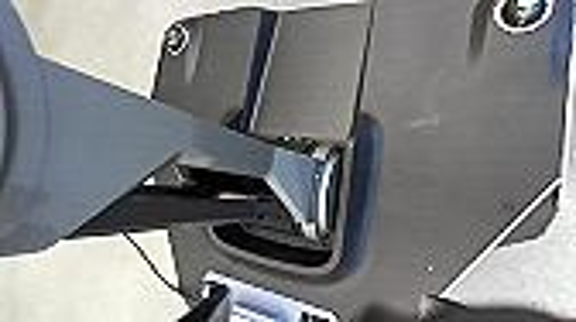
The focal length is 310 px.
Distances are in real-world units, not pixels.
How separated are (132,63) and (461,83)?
1.008 meters

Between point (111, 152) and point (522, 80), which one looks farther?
point (522, 80)

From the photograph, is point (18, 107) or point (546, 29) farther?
point (546, 29)

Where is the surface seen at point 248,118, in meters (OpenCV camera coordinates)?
(-0.066, -0.073, 0.530)

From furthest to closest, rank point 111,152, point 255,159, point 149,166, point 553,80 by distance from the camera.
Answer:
point 553,80 → point 255,159 → point 149,166 → point 111,152

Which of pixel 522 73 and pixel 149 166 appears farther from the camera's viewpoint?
pixel 522 73

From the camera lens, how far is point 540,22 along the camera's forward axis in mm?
346

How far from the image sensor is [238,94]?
1.711 ft

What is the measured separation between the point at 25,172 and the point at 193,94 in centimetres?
46.6

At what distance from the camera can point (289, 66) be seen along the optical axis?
1.746 feet

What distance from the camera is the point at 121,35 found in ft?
3.457

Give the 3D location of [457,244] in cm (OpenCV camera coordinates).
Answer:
(19.4, 9.6, 35.3)

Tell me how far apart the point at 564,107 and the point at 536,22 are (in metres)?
0.102

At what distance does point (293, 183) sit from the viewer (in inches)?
12.56

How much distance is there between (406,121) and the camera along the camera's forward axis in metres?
0.396

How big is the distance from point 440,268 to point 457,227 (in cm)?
5.1

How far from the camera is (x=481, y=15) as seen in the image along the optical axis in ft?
1.237

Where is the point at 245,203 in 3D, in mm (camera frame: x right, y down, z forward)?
(-42, 43, 307)

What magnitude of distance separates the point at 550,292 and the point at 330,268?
45.9 cm

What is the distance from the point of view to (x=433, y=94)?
38.9 centimetres

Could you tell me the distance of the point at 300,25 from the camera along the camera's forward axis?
0.545 m

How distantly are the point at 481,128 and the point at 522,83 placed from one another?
6.5cm

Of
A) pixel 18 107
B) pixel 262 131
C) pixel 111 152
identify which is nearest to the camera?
pixel 18 107
